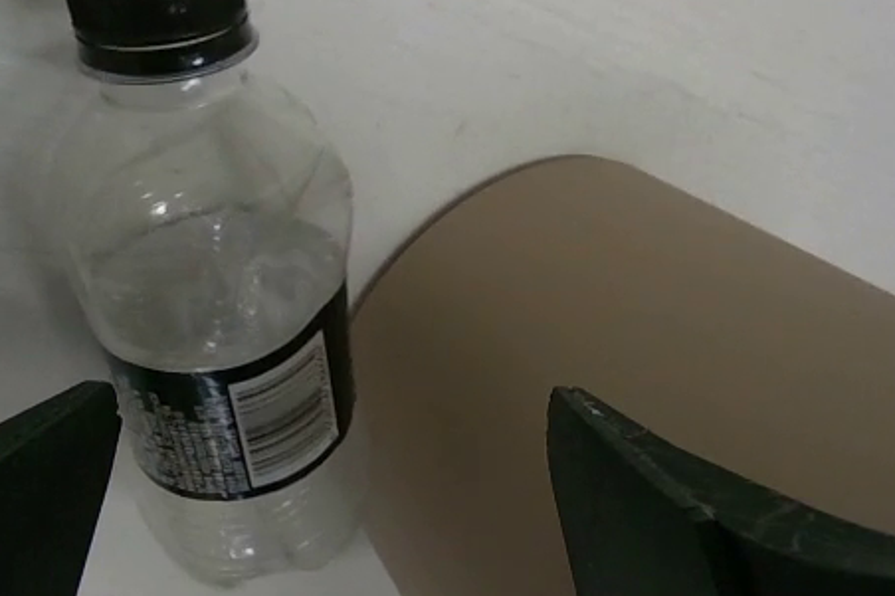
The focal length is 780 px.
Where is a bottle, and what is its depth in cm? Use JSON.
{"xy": [208, 206], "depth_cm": 14.2}
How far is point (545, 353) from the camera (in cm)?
18.2
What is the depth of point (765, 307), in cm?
17.1
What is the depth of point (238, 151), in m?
0.140
